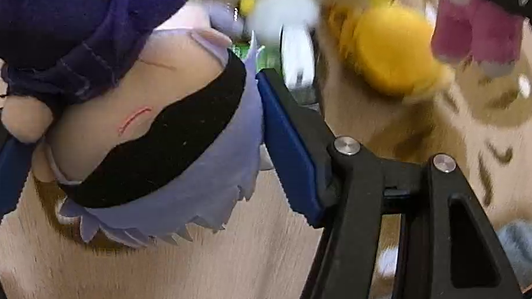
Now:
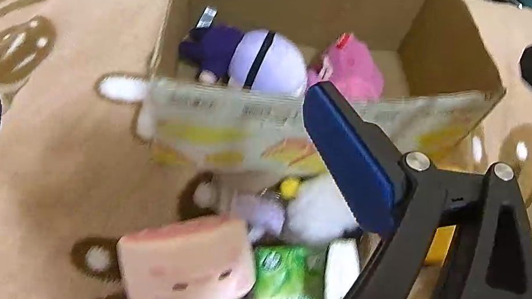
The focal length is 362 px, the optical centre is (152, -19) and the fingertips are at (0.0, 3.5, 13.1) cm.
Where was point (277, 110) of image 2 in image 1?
out of view
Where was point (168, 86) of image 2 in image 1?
out of view
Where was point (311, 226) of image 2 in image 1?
[267, 25]
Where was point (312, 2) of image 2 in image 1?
out of view
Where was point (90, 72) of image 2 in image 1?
out of view
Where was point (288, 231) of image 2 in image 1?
[247, 33]
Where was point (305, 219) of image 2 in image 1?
[262, 20]
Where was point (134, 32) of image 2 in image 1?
out of view
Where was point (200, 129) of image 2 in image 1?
out of view
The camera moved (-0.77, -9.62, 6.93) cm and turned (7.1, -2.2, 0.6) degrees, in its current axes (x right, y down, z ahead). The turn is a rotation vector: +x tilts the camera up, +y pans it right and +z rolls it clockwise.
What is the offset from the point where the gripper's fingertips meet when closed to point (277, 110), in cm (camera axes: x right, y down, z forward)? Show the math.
In image 1: out of view, so can't triangulate
Depth by eye ~ 17.5 cm
Right of the camera ~ 6.6 cm
Down from the camera ~ 6.8 cm
From the fingertips = (right, down, depth) - fingertips = (6.6, 6.8, 17.5) - (0.0, 3.5, 13.1) = (6.6, 3.3, 4.4) cm
Between the fingers? no
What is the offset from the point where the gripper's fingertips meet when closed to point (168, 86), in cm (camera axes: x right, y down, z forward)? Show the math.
In image 1: out of view, so can't triangulate
Depth by eye ~ 18.1 cm
Right of the camera = (x - centre x) * depth / focal length = (168 - 152) * 18.1 / 362 = 0.8 cm
Down from the camera = (y - centre y) * depth / focal length = (86 - (-19)) * 18.1 / 362 = 5.3 cm
From the fingertips = (right, down, depth) - fingertips = (0.8, 5.3, 18.1) - (0.0, 3.5, 13.1) = (0.8, 1.8, 5.0) cm
Between the fingers? no
